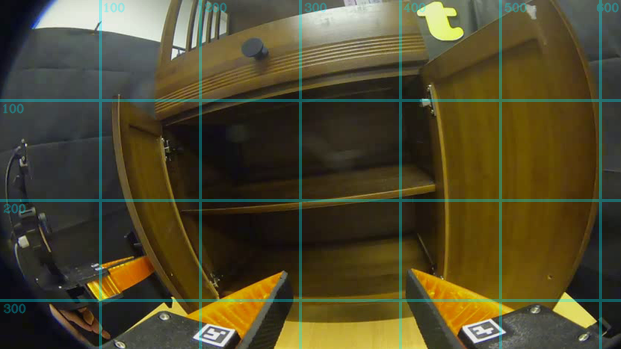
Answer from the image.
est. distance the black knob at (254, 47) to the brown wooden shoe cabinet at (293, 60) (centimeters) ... 7.2
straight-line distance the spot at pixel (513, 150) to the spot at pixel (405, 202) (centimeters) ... 60.8
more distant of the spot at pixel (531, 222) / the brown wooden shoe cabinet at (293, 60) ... brown wooden shoe cabinet at (293, 60)
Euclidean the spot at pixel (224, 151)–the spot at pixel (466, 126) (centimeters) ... 68.7
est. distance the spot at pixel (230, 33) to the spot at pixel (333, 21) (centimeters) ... 65.8
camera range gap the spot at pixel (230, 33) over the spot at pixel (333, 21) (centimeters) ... 43.0
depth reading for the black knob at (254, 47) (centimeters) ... 33.9
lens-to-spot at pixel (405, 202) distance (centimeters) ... 73.6
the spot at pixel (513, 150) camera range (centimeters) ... 15.6
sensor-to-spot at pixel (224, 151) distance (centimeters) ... 74.1
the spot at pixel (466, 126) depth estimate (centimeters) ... 23.5
